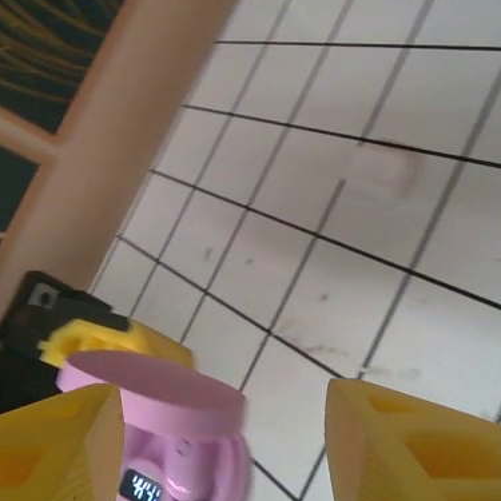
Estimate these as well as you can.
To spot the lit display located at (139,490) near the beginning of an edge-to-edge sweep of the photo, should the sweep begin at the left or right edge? Left.
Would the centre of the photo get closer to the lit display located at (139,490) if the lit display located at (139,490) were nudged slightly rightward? Yes.
